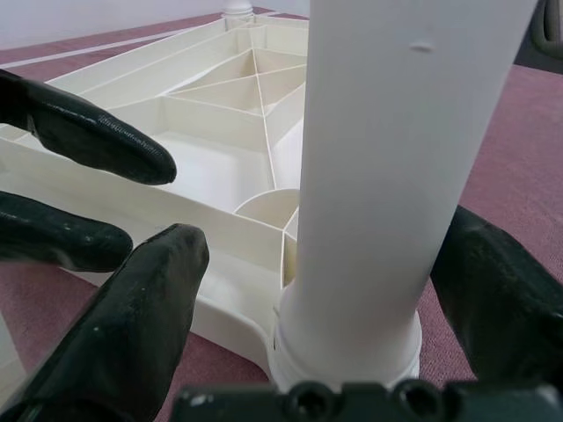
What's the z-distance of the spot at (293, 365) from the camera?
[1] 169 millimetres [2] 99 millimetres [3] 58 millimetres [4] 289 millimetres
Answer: 2
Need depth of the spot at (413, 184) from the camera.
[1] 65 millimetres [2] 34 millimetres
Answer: 1
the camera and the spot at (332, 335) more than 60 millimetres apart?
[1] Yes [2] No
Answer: 1
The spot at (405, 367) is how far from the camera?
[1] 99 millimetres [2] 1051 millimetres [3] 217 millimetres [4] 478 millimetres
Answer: 1
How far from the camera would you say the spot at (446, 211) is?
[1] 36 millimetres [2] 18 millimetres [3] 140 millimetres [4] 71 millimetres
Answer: 4
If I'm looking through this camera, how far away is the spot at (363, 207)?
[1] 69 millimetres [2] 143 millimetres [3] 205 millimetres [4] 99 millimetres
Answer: 1
